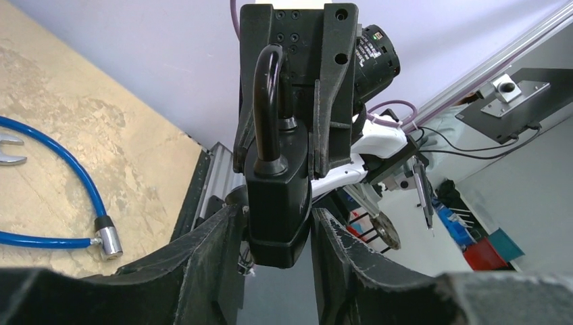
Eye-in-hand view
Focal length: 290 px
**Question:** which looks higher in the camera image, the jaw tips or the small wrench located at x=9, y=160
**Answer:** the small wrench located at x=9, y=160

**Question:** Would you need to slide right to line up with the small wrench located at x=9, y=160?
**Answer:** no

